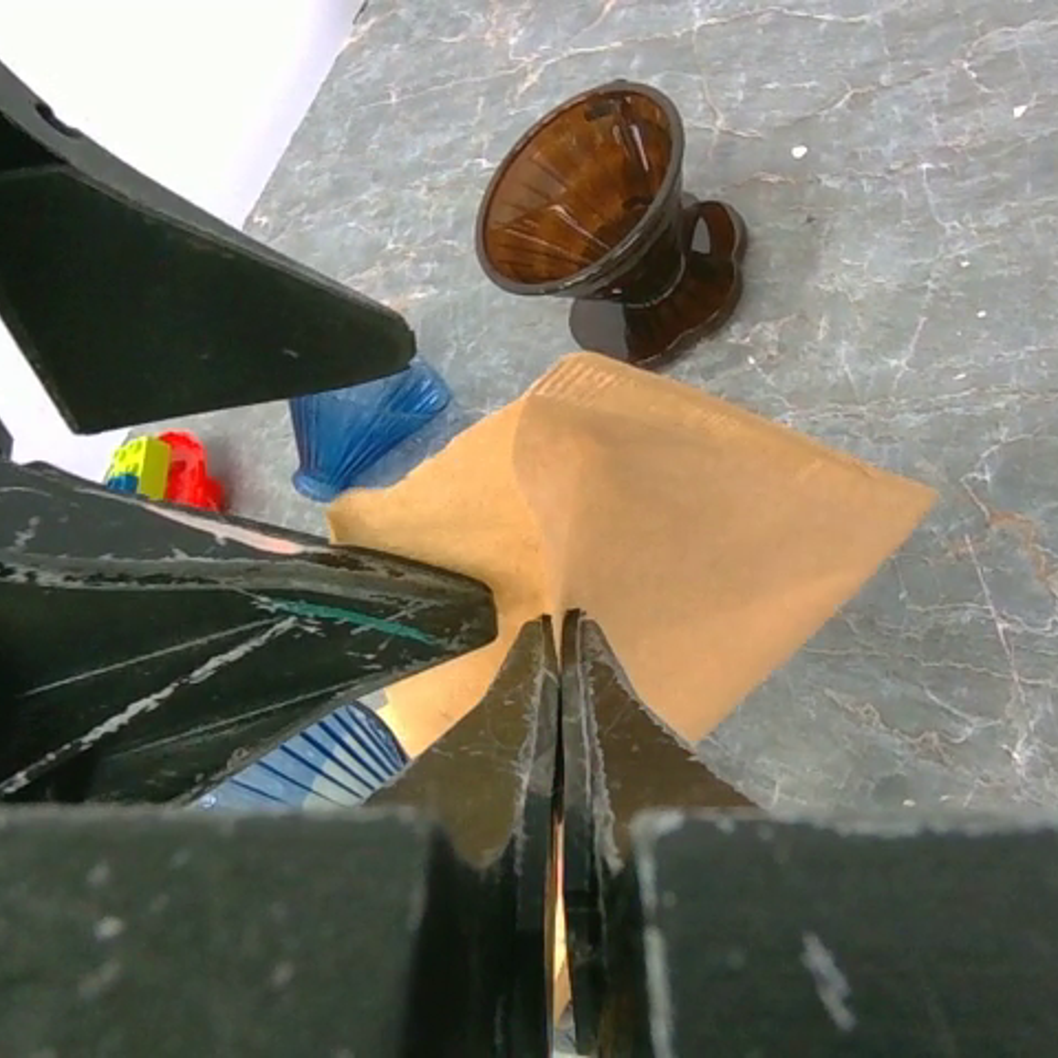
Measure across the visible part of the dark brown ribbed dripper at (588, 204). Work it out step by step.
True size ≈ 12.3 cm
Endpoints: (540, 122), (678, 353)
Size in the image = sqrt((678 - 540)^2 + (353 - 122)^2) = 269 px
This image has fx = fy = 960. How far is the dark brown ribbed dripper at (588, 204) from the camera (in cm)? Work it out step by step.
Depth = focal length * true size / size in the image = 960 * 12.3 / 269 = 43.9 cm
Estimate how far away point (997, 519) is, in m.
0.34
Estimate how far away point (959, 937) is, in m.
0.03
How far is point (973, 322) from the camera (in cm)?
37.2
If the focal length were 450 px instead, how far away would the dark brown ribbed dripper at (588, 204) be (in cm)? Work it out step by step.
Depth = focal length * true size / size in the image = 450 * 12.3 / 269 = 20.6 cm
